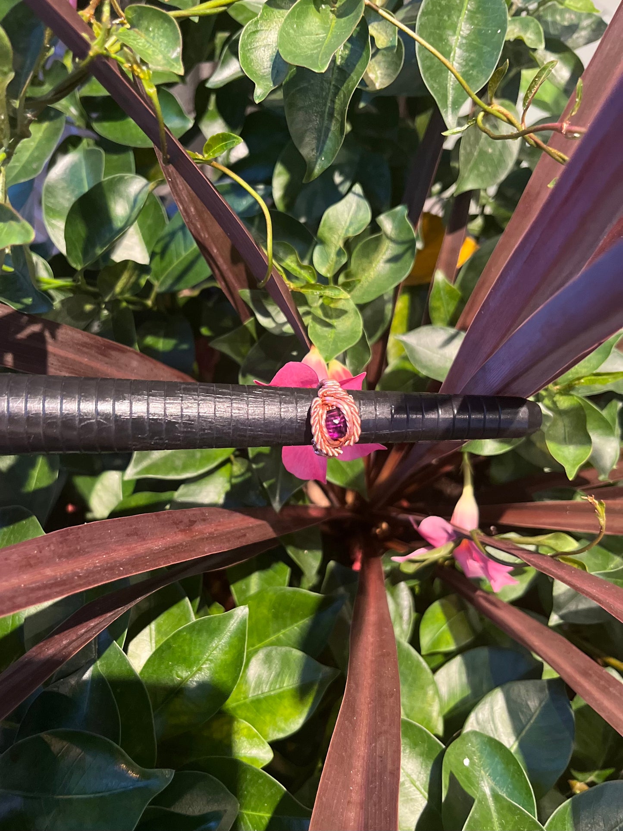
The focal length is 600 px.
To grasp the pink flower at (313, 378), what opening width is needed in centimetres? Digits only. 5.2
Distance from the ring at (334, 420) to the pink flower petal at (295, 375) in centimetres? Digits only. 3.4
How big is the ring at (334, 420) along its longest side in centimetres? Digits only. 2.4
What's the overall length of the green leaf at (325, 103) in centimetres? Digits only. 6.7
